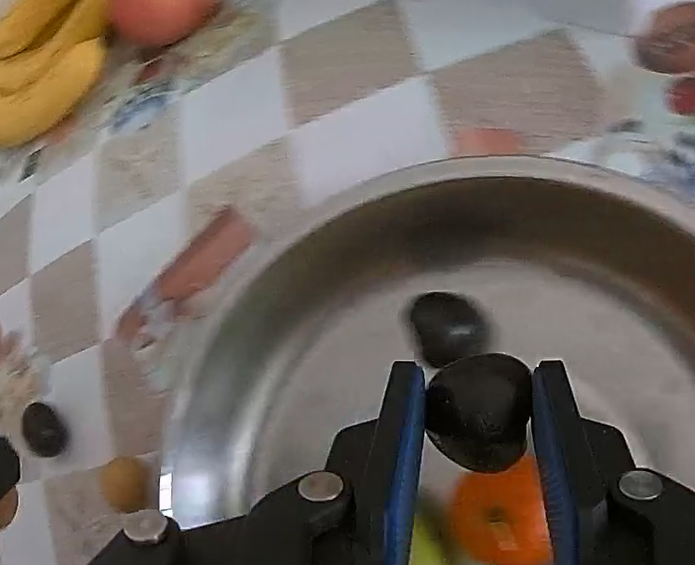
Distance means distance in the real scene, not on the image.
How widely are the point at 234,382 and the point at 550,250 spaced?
0.127m

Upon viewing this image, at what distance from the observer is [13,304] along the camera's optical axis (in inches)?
12.92

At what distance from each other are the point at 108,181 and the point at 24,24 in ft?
0.566

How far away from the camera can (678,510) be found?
6.3cm

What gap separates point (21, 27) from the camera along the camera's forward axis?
35.2 cm

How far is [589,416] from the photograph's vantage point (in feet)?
0.567

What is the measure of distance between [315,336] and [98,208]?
0.570 ft

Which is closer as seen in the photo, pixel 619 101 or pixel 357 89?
pixel 619 101

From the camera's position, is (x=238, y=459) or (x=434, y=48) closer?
(x=238, y=459)

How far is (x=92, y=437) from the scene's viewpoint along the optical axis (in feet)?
0.877

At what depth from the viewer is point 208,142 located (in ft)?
0.933

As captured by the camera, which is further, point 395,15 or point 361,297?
point 395,15

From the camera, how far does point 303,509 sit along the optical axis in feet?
0.246

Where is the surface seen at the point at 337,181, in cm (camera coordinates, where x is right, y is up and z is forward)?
(-0.5, 4.3, 24.1)

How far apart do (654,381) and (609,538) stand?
11.8 cm

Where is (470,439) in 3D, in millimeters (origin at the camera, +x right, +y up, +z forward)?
(24, -32, 112)

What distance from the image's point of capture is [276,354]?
219mm
